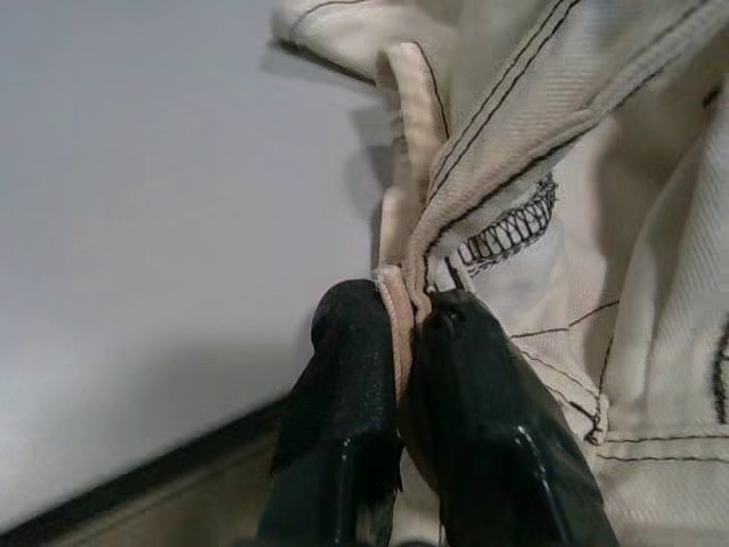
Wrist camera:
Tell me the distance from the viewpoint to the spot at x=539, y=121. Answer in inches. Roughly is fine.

The spot at x=539, y=121 sits 3 in from the camera.

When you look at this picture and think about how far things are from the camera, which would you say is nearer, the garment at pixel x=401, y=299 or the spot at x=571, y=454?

Of the spot at x=571, y=454 and the garment at pixel x=401, y=299, the one nearer the lens is the spot at x=571, y=454.

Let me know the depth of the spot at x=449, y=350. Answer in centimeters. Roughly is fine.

In this image, the depth of the spot at x=449, y=350 is roughly 7 cm.

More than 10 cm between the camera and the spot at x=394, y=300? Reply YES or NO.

NO.

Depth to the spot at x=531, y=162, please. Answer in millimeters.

The depth of the spot at x=531, y=162 is 77 mm.

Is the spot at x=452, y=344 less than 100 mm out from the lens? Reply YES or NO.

YES.

